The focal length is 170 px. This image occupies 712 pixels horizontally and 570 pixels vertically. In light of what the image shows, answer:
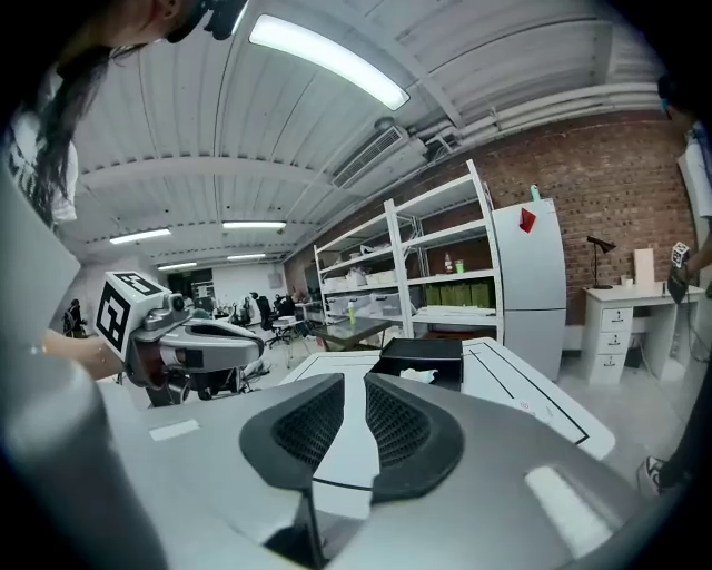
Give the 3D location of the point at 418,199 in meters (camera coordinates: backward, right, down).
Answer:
(-1.610, 0.673, -0.938)

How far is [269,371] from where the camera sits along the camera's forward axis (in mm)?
2286

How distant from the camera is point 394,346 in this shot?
22.15 inches

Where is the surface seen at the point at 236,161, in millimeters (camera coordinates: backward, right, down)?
(-1585, -1536, -1620)

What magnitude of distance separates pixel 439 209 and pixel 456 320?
144.4 centimetres

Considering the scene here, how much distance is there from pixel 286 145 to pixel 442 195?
1.974 m

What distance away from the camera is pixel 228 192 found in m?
2.207

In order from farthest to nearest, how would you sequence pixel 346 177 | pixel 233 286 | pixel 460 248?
pixel 233 286 > pixel 346 177 > pixel 460 248

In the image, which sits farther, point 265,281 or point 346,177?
point 265,281

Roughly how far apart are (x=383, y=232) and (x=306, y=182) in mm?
1501

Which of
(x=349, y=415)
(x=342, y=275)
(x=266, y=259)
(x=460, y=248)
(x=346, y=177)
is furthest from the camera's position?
(x=266, y=259)

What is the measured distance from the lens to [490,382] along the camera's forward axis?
0.350m

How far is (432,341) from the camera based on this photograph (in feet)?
1.770

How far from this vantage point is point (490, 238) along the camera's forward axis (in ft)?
3.765

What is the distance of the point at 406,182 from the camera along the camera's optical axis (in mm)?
2358

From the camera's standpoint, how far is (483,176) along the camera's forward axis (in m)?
1.523

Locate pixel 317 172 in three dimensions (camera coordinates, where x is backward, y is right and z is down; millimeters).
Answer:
(-2346, -611, -1857)

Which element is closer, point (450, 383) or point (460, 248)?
point (450, 383)

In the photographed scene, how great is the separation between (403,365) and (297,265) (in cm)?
589.9

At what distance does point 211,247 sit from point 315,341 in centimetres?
450.1

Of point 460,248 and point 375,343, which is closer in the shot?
point 460,248

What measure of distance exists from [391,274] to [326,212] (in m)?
2.812

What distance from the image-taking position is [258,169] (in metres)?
1.793
